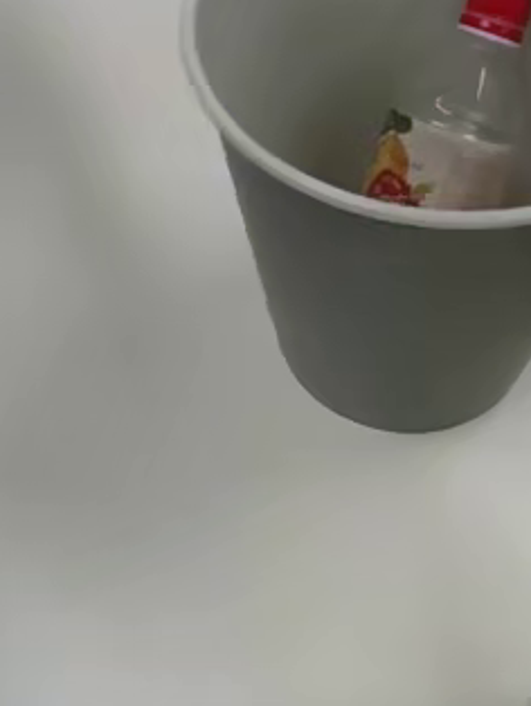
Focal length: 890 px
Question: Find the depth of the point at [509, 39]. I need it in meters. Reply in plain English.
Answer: The distance between the lens and the point at [509, 39] is 0.411 m.

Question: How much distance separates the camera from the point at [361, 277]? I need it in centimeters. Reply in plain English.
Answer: Along the camera's viewing axis, the point at [361, 277] is 34.5 cm out.

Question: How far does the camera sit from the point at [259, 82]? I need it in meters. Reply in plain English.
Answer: In camera coordinates, the point at [259, 82] has a depth of 0.425 m.

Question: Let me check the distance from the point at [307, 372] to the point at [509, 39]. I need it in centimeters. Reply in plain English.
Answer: Taking depth into account, the point at [307, 372] and the point at [509, 39] are 19.9 cm apart.

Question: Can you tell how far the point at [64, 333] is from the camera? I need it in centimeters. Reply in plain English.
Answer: The camera sees the point at [64, 333] at a depth of 55.0 cm.

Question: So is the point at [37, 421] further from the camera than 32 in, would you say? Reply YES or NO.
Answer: NO

